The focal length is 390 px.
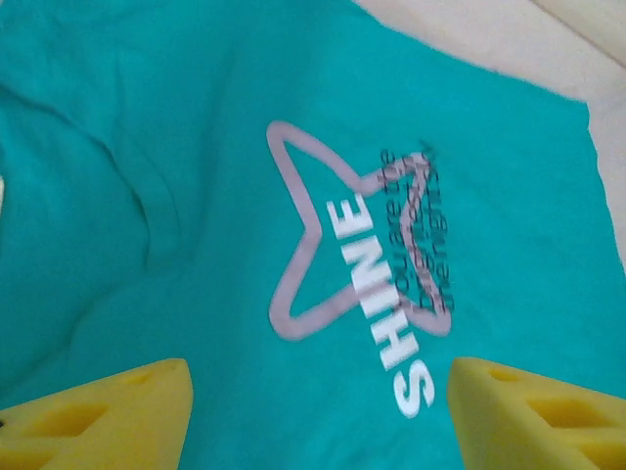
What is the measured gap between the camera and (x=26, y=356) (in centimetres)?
15.0

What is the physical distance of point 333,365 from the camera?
0.717 feet

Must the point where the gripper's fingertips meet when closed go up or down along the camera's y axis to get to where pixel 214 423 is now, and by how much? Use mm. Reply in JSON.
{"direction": "down", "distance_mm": 54}

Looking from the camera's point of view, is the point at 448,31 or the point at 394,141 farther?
the point at 448,31

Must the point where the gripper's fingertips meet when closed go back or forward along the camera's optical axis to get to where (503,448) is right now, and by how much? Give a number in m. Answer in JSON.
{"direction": "back", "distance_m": 0.025}

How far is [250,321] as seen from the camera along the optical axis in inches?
7.94

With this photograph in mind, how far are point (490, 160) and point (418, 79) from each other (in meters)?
0.100

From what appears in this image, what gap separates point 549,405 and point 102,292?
0.169 meters

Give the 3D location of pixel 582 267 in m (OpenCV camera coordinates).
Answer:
(0.270, 0.033, 0.383)

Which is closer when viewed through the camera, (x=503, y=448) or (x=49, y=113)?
(x=503, y=448)

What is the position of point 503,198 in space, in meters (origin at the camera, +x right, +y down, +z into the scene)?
(0.171, -0.033, 0.346)

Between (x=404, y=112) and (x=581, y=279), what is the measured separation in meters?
0.247

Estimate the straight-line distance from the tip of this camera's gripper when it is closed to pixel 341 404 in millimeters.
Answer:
137

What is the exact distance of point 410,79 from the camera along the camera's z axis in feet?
1.060

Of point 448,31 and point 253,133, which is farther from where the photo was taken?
point 448,31

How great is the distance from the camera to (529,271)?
0.336 m

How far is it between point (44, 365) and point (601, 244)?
49.8 cm

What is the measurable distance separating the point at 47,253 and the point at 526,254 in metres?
0.352

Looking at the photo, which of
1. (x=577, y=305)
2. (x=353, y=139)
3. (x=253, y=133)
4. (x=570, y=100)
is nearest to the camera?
(x=253, y=133)

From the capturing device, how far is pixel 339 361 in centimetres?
22.1

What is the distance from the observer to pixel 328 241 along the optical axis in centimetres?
24.0

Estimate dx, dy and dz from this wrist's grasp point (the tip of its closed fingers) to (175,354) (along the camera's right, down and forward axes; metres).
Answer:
(-0.066, 0.021, 0.086)

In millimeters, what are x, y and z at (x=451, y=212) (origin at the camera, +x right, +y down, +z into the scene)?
(110, -17, 306)

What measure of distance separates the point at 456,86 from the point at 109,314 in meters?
0.338

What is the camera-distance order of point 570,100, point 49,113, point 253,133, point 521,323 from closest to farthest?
point 49,113, point 253,133, point 521,323, point 570,100

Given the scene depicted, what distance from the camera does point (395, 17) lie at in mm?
343

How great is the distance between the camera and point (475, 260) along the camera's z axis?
0.305m
